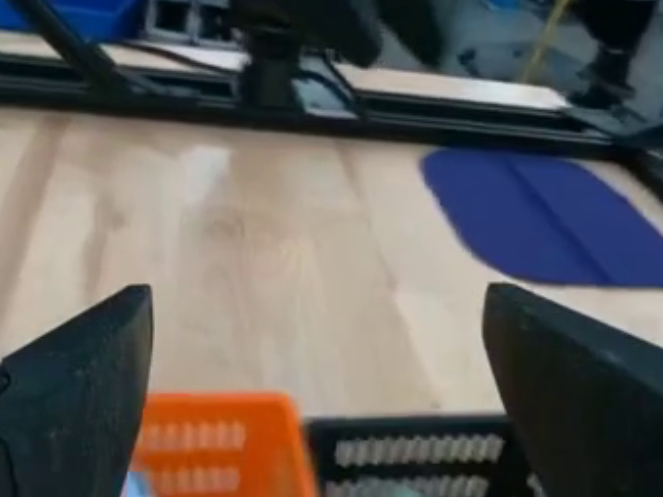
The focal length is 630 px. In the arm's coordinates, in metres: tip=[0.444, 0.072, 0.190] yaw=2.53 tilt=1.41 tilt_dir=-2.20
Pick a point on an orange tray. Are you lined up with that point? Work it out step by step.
Orange tray: pixel (223, 462)
Spot straight below the gripper: below the picture
Gap right in the picture ~ -0.006 m
Gap up in the picture ~ 0.087 m
Picture right, in the arm's axes = (cos(yaw), sin(yaw)) = (cos(2.53), sin(2.53)) = (-0.819, 0.574)
Picture up, in the arm's axes = (-sin(yaw), cos(yaw)) = (-0.574, -0.819)
Move = gap right * picture right + gap up * picture up = -0.006 * (-0.819, 0.574) + 0.087 * (-0.574, -0.819) = (-0.045, -0.075) m
Goal = tip + move = (0.444, 0.072) + (-0.045, -0.075) = (0.399, -0.003) m
Distance to move = sqrt((-0.045)**2 + (-0.075)**2) = 0.087 m
Lined up (within 0.02 m)? 0.087 >= 0.02, so no
